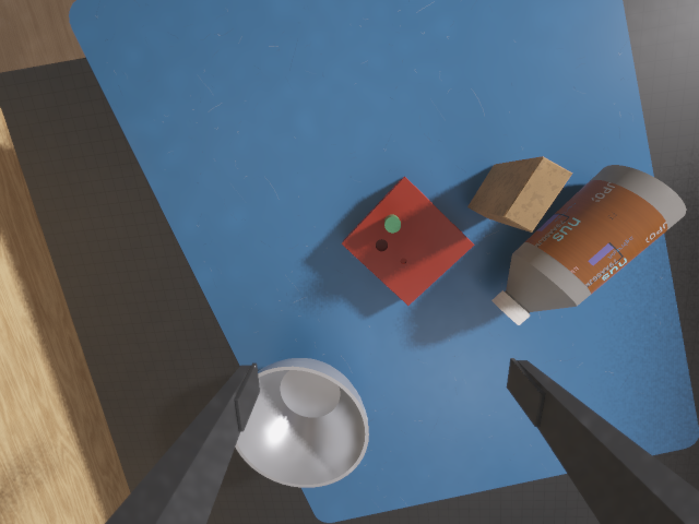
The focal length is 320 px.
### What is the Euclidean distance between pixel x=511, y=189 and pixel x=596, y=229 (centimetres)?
7.6

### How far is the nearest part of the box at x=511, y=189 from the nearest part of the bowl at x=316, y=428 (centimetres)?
18.5

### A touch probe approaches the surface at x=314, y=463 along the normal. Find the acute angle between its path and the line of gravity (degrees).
68

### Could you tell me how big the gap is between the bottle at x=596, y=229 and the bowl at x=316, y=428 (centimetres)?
14.6

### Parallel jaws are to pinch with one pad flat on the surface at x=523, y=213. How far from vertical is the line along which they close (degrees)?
0

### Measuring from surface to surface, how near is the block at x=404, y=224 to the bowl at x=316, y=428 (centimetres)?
8.9

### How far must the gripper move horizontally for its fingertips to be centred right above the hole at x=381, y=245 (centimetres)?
1.1

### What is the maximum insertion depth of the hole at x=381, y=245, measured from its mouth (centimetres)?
0.9

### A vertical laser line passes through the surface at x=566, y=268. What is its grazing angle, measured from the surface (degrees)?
69

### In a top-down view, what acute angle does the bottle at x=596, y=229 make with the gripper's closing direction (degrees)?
48

